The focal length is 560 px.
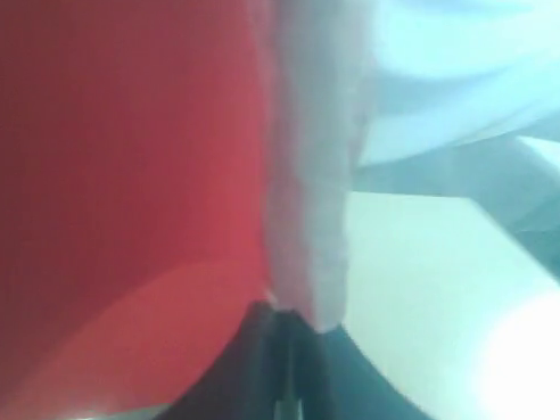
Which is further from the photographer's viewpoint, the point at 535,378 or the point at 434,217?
the point at 434,217

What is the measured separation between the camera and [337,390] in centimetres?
8.1

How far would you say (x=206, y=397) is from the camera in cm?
7.8

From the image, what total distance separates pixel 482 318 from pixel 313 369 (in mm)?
650

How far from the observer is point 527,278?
84.2 centimetres

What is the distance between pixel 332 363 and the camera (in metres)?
0.09

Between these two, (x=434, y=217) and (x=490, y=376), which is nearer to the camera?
(x=490, y=376)

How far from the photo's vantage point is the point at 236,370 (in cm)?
8.7

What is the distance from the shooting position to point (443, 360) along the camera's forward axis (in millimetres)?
581

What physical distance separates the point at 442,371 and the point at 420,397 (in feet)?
0.19

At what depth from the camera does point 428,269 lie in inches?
29.10

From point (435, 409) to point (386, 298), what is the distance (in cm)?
14.9

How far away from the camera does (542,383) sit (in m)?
0.62

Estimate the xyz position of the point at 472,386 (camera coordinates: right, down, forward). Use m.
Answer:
(0.194, 0.178, 0.565)

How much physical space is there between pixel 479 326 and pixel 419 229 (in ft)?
0.66

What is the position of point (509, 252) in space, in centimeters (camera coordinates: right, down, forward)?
(37.0, 6.8, 90.0)

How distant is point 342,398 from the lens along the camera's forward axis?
0.08 m

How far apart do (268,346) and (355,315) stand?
0.50m

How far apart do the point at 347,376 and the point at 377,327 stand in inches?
20.31

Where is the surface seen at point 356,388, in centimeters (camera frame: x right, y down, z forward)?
(1.1, 2.6, 8.2)
